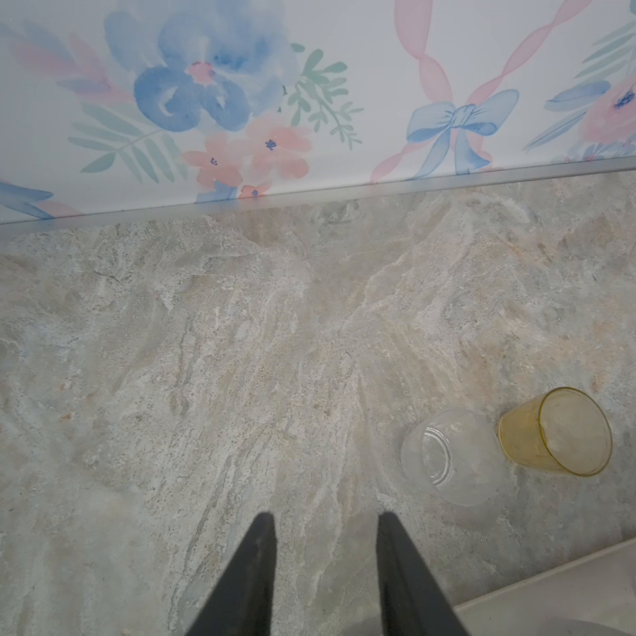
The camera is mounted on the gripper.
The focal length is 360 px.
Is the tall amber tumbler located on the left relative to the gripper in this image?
No.

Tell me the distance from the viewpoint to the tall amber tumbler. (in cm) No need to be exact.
About 31cm.

